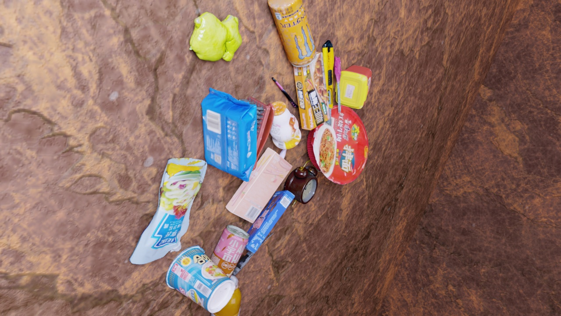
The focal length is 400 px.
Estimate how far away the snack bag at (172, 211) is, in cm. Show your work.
Edges: (191, 158), (151, 261)
Actual size parallel to the image plane ≈ 19.1 cm
Apparent size = √((191 - 151)² + (261 - 158)²) = 110 px
Depth = focal length × actual size / apparent size = 400 × 19.1 / 110 = 69.5 cm
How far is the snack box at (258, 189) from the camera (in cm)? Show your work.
Edges: (283, 152), (238, 216)
Actual size parallel to the image plane ≈ 17.0 cm
Apparent size = √((283 - 238)² + (216 - 152)²) = 78 px
Depth = focal length × actual size / apparent size = 400 × 17.0 / 78 = 87.2 cm
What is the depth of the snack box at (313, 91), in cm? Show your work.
Edges: (316, 52), (326, 121)
Actual size parallel to the image plane ≈ 15.1 cm
Apparent size = √((326 - 316)² + (121 - 52)²) = 70 px
Depth = focal length × actual size / apparent size = 400 × 15.1 / 70 = 86.3 cm
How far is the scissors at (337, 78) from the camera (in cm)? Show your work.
Edges: (338, 57), (338, 113)
Actual size parallel to the image plane ≈ 13.0 cm
Apparent size = 113 - 57 = 56 px
Depth = focal length × actual size / apparent size = 400 × 13.0 / 56 = 92.9 cm
